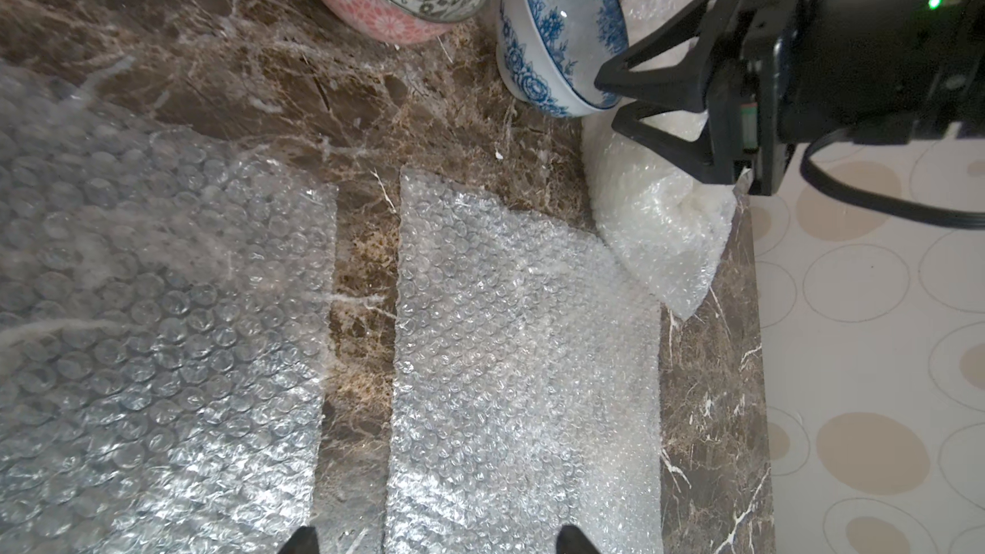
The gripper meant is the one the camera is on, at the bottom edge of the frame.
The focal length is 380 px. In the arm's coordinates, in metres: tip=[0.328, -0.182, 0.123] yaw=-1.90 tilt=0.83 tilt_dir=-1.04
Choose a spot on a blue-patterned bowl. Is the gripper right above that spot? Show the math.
Blue-patterned bowl: pixel (560, 31)
Where the gripper would land: (305, 469)
Gap right in the image ~ 0.175 m
Gap up in the image ~ 0.289 m
Image right, in the arm's axes = (cos(yaw), sin(yaw)) = (cos(-1.90), sin(-1.90)) = (-0.323, -0.946)
Image up, in the arm's axes = (-sin(yaw), cos(yaw)) = (0.946, -0.323)
Move = gap right * image right + gap up * image up = 0.175 * (-0.323, -0.946) + 0.289 * (0.946, -0.323) = (0.217, -0.259) m
New position = tip + move = (0.328, -0.182) + (0.217, -0.259) = (0.545, -0.441) m
Distance to move = sqrt(0.217**2 + (-0.259)**2) = 0.338 m
Lined up (within 0.02 m)? 0.338 >= 0.02, so no
